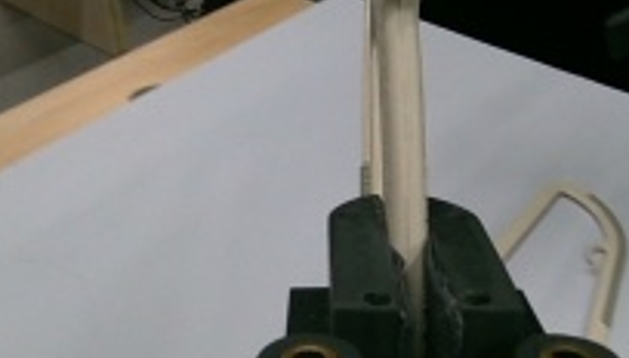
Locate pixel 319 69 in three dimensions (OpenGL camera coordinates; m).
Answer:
(0.004, 0.097, -0.604)

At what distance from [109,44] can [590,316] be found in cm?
169.0

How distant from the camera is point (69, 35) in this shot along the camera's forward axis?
1907mm

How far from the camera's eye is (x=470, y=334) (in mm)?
76

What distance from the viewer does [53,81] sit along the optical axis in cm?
172.9

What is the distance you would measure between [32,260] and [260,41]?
0.31 meters

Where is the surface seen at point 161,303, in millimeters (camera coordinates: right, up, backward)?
(-90, -74, -392)

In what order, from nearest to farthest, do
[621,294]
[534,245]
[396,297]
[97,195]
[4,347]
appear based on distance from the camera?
[396,297], [4,347], [621,294], [534,245], [97,195]

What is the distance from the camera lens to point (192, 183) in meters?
0.48

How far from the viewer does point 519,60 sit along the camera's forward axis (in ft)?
2.03

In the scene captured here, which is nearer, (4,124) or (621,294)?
(621,294)

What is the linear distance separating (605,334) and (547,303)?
3.7 cm

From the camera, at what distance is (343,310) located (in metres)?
0.08

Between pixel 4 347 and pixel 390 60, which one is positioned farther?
pixel 4 347

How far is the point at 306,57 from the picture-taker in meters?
0.62

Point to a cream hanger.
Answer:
(396, 78)

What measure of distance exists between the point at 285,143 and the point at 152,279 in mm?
161

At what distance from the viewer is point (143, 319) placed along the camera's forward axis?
15.12 inches
